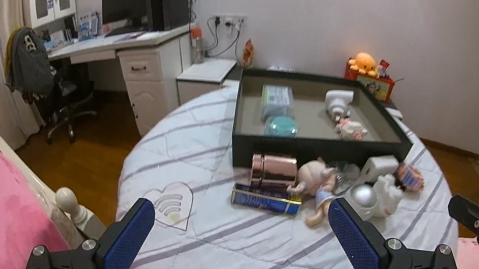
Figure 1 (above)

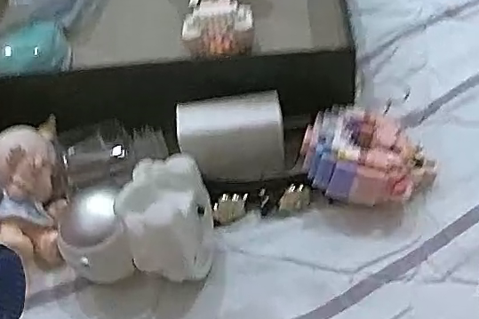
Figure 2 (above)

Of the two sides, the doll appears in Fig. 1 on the right.
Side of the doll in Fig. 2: left.
